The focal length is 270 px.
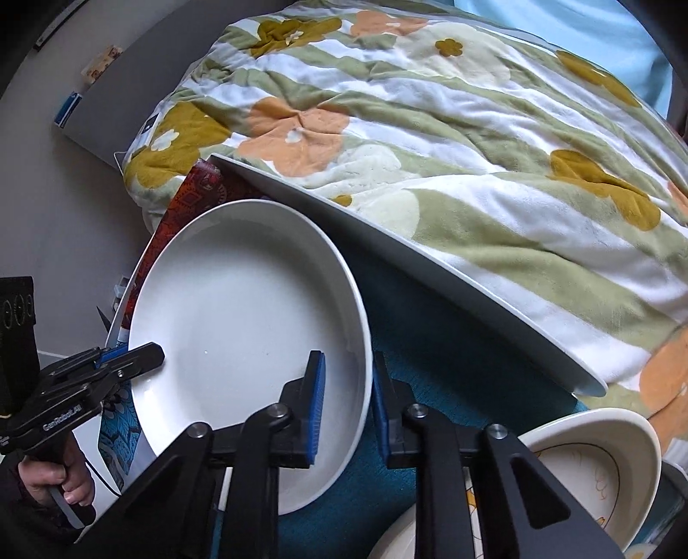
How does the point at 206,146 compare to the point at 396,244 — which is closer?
the point at 396,244

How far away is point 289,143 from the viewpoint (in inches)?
18.13

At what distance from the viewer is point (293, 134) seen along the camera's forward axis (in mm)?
467

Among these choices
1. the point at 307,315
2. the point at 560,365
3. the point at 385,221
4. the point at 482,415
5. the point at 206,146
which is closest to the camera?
the point at 560,365

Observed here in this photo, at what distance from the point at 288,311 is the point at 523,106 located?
533 millimetres

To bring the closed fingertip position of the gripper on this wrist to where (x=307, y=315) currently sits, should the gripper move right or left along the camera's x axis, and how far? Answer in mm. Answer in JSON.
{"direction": "left", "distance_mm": 20}

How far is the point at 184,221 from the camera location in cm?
16.0

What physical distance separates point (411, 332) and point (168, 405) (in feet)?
0.55

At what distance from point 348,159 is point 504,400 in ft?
1.34

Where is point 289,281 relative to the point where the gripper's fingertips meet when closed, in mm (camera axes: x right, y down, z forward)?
(-31, -43, 11)

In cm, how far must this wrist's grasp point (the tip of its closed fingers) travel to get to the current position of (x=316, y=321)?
2.7

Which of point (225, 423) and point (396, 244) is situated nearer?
point (396, 244)

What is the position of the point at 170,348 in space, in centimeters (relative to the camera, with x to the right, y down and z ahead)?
(-12.7, 4.1, 15.9)

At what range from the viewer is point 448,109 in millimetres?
353

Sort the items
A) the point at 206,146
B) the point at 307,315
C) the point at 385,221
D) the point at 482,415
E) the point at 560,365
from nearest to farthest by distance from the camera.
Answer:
the point at 560,365 → the point at 482,415 → the point at 307,315 → the point at 385,221 → the point at 206,146

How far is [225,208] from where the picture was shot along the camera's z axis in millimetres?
144

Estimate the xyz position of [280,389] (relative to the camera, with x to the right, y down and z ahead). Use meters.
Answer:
(-0.034, 0.051, 0.130)

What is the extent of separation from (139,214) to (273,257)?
0.98 metres

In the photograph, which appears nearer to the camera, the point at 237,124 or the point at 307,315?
the point at 307,315

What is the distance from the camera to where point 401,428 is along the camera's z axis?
7.3 cm

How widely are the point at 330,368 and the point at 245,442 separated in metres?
0.06

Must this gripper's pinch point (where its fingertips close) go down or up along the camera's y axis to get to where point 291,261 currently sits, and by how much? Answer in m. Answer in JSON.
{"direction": "up", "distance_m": 0.054}

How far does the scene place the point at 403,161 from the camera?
363mm

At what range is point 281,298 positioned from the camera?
5.53 inches

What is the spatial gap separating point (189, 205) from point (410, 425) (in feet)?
0.61

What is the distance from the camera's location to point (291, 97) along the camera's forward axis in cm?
46.8

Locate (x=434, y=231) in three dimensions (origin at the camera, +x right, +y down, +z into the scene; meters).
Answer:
(0.106, -0.073, 0.291)
